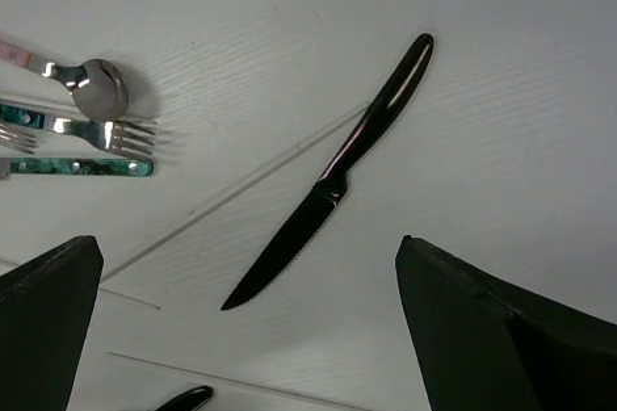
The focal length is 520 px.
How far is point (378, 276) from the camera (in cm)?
32.1
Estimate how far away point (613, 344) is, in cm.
7.0
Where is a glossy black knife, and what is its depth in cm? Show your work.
Position in the image: (326, 194)
Edges: (245, 302), (434, 43)
Size in the image = √((434 - 245)² + (302 - 43)²) = 321 px
True size ≈ 20.0 cm
Distance from the camera = focal length × true size / size in the image = 520 × 20.0 / 321 = 32.4 cm
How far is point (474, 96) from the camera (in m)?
0.297
